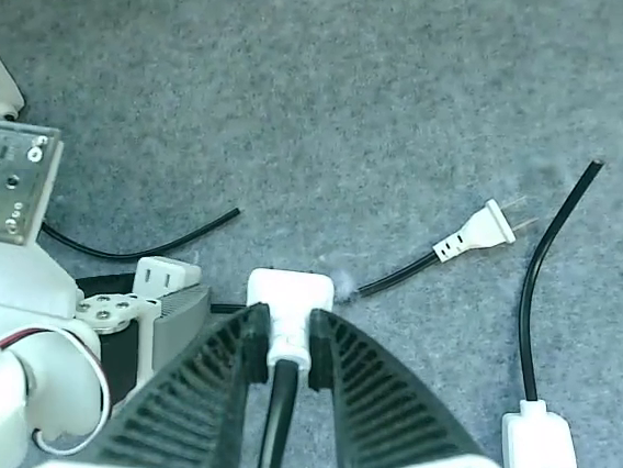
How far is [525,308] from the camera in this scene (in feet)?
0.796

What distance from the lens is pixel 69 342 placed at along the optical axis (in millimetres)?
172

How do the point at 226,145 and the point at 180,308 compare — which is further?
the point at 226,145

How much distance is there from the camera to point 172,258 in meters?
0.282

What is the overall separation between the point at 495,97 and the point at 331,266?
0.404ft

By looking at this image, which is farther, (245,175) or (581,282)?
(245,175)

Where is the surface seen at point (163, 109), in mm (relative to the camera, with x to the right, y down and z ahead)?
(-86, -73, 291)

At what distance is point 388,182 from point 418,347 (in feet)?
0.286

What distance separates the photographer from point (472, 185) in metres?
0.255

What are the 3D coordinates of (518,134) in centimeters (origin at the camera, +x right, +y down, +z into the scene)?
(10.7, -5.1, 25.3)

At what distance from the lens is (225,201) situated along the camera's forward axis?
0.915ft

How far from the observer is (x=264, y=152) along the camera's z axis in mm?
277

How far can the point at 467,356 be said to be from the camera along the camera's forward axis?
0.249 m

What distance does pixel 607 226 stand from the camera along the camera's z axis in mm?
242

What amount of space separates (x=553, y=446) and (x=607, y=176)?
13.2 cm

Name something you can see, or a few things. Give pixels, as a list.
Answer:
- corded plug (289, 288)

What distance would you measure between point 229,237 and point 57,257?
0.346 ft

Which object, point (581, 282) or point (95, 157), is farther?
point (95, 157)
